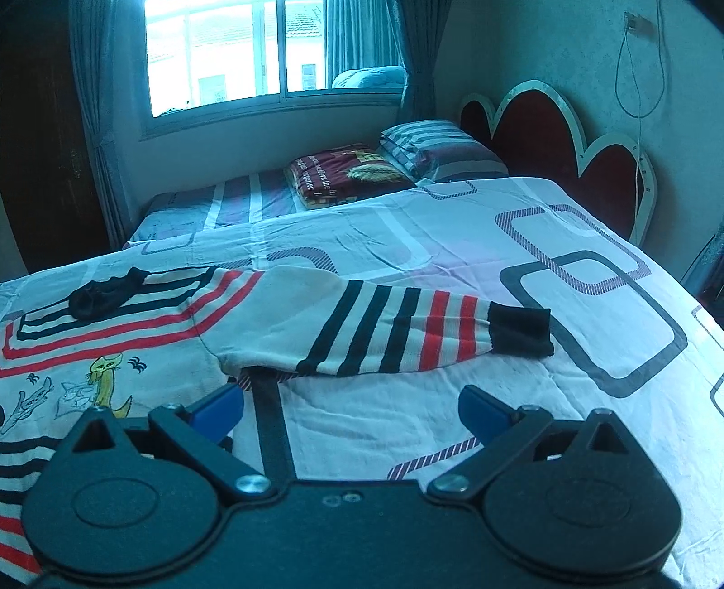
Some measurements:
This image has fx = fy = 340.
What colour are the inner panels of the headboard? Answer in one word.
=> Red
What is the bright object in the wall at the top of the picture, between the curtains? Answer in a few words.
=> A glass window
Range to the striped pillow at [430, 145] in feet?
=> about 4.6 feet
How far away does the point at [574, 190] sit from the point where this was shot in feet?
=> about 4.0 feet
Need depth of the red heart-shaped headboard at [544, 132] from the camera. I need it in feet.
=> about 4.2 feet
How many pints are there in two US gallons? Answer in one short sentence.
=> There are 16 pints in two US gallons.
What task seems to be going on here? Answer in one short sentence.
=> A gripper seems to be getting ready to fold a sweater laid out on a bed.
